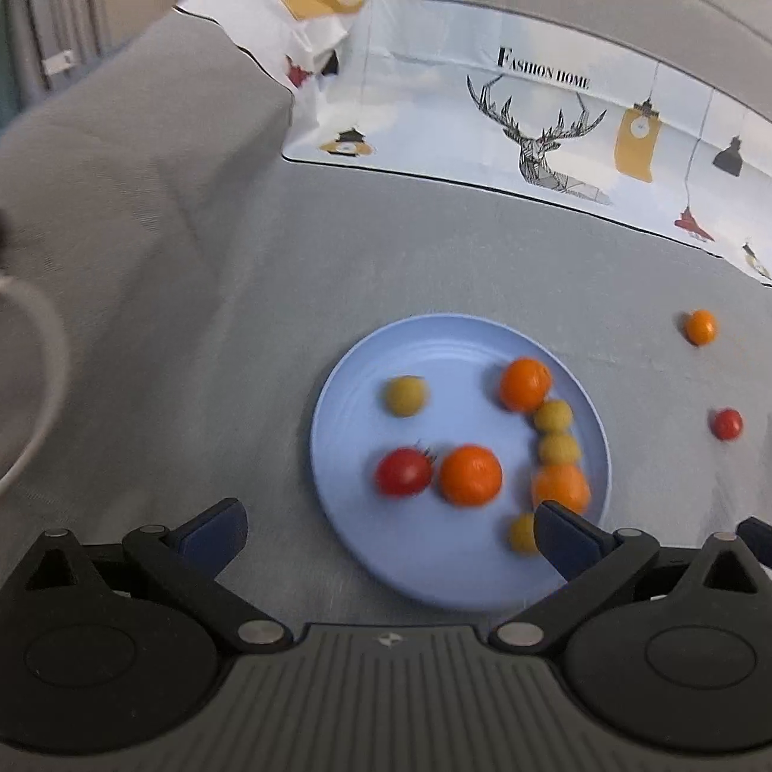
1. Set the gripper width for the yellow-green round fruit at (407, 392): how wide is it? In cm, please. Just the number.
2.7
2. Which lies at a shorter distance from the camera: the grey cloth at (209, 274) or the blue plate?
blue plate
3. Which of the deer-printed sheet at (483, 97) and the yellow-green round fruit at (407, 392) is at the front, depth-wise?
yellow-green round fruit
